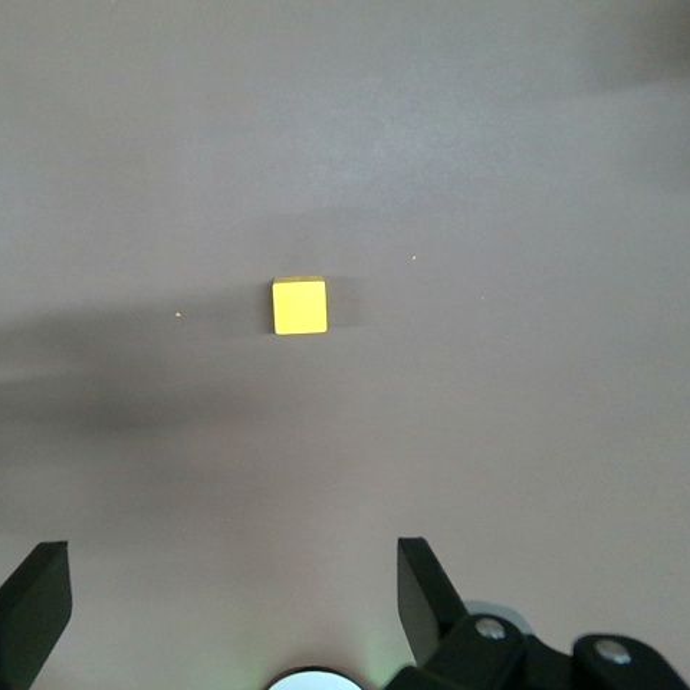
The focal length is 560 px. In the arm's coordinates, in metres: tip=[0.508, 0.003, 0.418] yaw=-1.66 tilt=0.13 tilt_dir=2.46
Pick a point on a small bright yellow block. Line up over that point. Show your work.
Small bright yellow block: pixel (301, 302)
Where the gripper would land: (283, 322)
Error right in the image ≈ 0.016 m
Error up in the image ≈ 0.020 m
Image right, in the arm's axes = (cos(yaw), sin(yaw)) = (cos(-1.66), sin(-1.66)) = (-0.089, -0.996)
Image up, in the arm's axes = (-sin(yaw), cos(yaw)) = (0.996, -0.089)
Move = error right × image right + error up × image up = 0.016 × (-0.089, -0.996) + 0.020 × (0.996, -0.089) = (0.018, -0.018) m
Goal = tip + move = (0.508, 0.003) + (0.018, -0.018) = (0.526, -0.015) m
Distance to move = √(0.018² + (-0.018)²) = 0.025 m
Lined up already (within 0.02 m)? 0.025 ≥ 0.02, so no
